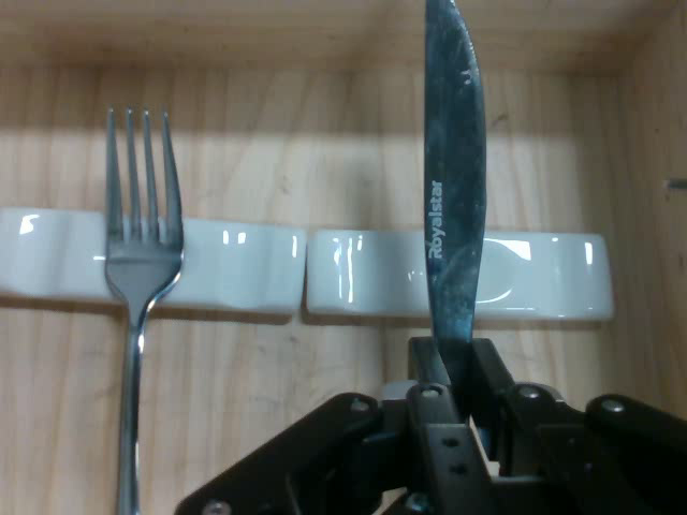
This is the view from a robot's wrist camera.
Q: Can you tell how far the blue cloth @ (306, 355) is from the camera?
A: Not found
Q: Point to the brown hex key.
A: No brown hex key in this image
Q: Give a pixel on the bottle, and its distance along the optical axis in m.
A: No bottle visible
